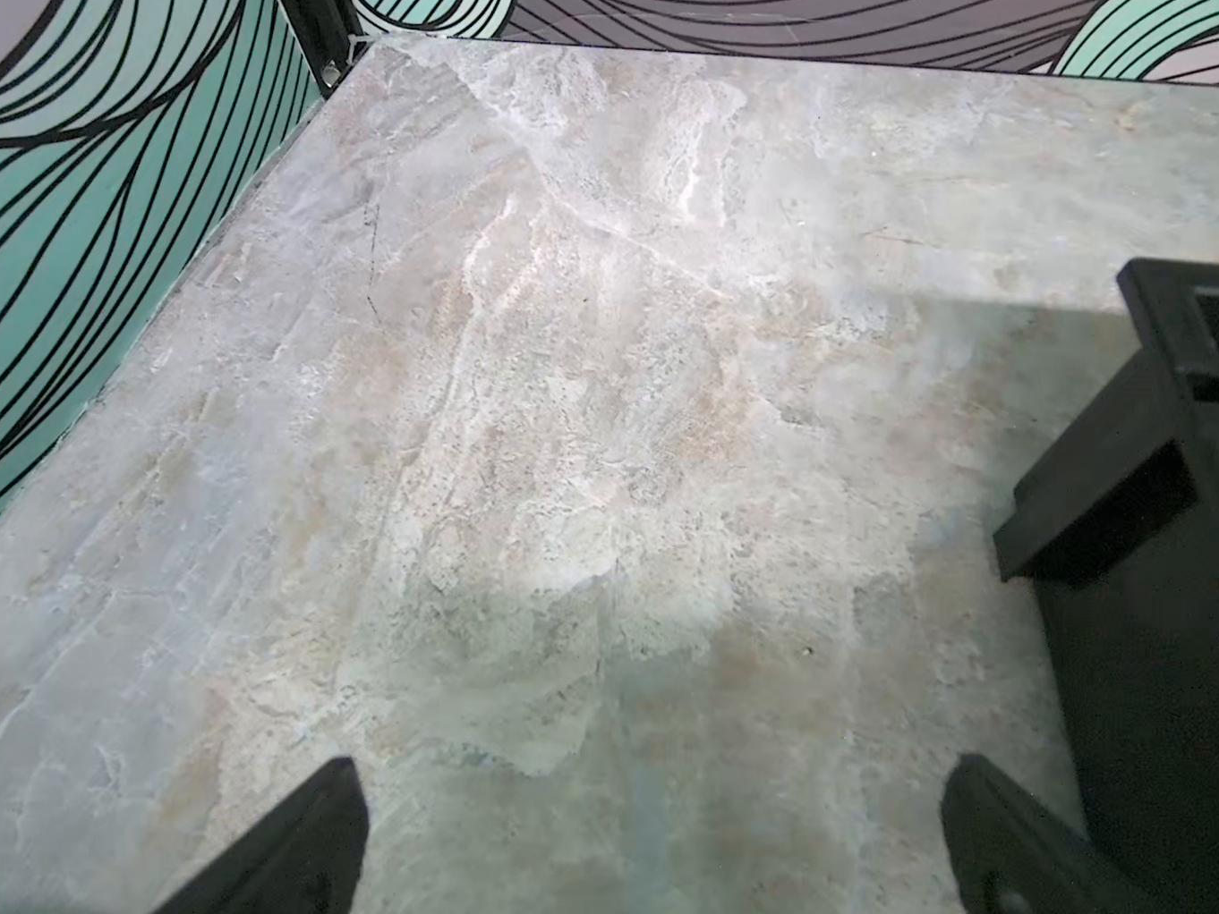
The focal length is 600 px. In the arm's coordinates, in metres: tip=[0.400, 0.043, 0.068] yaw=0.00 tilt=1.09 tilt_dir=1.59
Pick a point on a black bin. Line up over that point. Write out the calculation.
Black bin: pixel (1182, 627)
Spot straight below the gripper: (656, 826)
Gap right in the picture ≈ 0.101 m
Gap up in the picture ≈ 0.024 m
Picture right, in the arm's axes = (cos(yaw), sin(yaw)) = (cos(0.00), sin(0.00)) = (1.000, 0.000)
Picture up, in the arm's axes = (-sin(yaw), cos(yaw)) = (0.000, 1.000)
Move = gap right × picture right + gap up × picture up = 0.101 × (1.000, 0.000) + 0.024 × (0.000, 1.000) = (0.101, 0.024) m
New position = tip + move = (0.400, 0.043) + (0.101, 0.024) = (0.501, 0.067) m
Distance to move = √(0.101² + 0.024²) = 0.104 m
Lined up already (within 0.02 m)? 0.104 ≥ 0.02, so no
